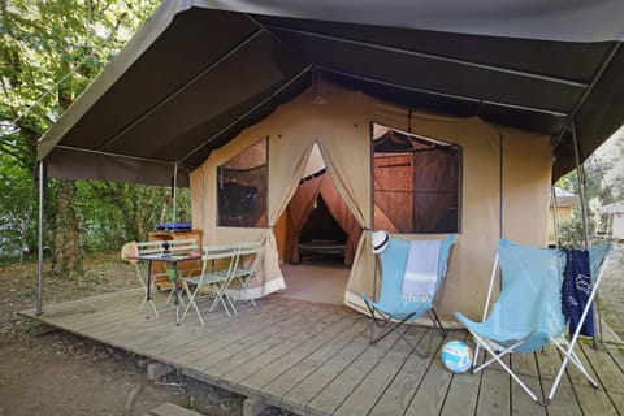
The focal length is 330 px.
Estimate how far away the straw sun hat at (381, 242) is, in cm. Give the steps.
Endpoints: (379, 230), (379, 254)
Physical size: about 23.3 cm
Size in pixels = 254 - 230 = 24 px
Depth = focal length * physical size / size in pixels = 330 * 23.3 / 24 = 320.4 cm
